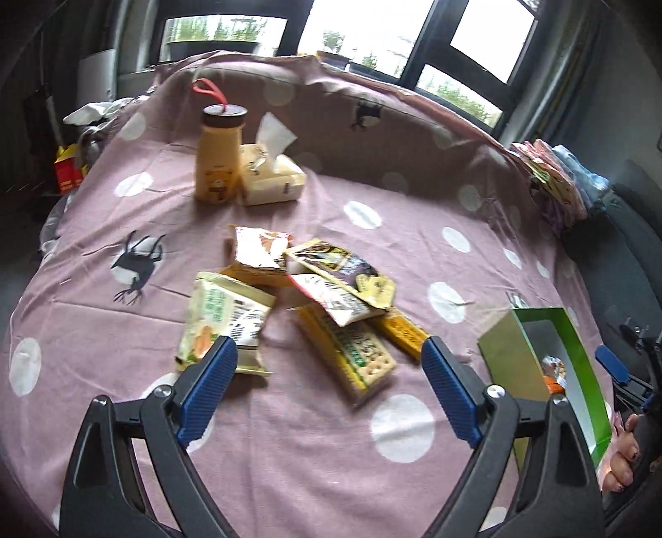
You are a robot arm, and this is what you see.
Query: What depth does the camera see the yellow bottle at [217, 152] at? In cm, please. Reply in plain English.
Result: I'd estimate 28.5 cm.
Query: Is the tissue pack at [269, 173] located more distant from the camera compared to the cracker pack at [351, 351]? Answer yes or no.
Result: Yes
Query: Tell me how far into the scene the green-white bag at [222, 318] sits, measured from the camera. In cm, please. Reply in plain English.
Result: Approximately 20.6 cm.
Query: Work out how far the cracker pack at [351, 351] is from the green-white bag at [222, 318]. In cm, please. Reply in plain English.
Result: About 12.1 cm apart.
